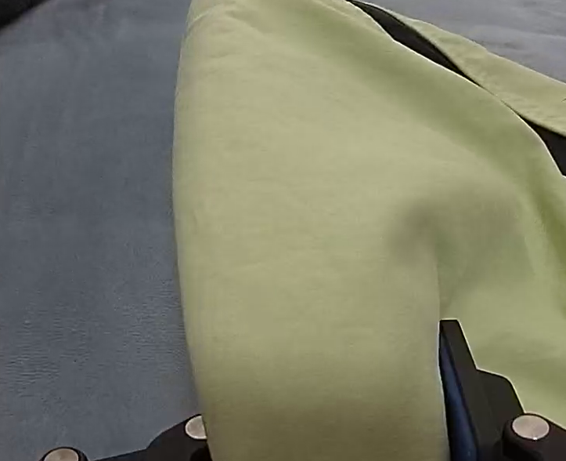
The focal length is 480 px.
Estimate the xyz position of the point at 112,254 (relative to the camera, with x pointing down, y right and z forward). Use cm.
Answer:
(1.8, -13.1, 35.1)

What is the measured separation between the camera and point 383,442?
0.236 ft

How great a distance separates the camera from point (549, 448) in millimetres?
62

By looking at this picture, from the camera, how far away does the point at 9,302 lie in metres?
0.318

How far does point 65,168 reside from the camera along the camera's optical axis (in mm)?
408

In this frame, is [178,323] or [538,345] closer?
[538,345]

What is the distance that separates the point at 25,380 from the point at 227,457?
0.900 ft

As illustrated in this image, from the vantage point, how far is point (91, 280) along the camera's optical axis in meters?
0.336

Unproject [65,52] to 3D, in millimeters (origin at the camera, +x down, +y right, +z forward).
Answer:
(-221, -286, 543)

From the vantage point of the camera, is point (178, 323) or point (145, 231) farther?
point (145, 231)

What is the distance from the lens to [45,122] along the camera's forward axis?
44.8 centimetres

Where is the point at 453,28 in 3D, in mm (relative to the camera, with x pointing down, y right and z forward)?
(-290, 237, 613)

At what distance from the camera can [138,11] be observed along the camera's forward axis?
2.038 ft

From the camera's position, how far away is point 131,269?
0.344 metres

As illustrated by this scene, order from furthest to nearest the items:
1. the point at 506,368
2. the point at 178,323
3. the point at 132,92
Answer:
the point at 132,92, the point at 178,323, the point at 506,368

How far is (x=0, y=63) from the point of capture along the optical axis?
20.84 inches

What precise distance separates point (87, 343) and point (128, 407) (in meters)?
0.056

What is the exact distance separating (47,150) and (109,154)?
69 millimetres

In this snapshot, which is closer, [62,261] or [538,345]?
[538,345]

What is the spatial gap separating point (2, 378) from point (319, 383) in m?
0.296

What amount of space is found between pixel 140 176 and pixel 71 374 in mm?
183

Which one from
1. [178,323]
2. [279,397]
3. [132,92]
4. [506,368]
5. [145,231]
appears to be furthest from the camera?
[132,92]
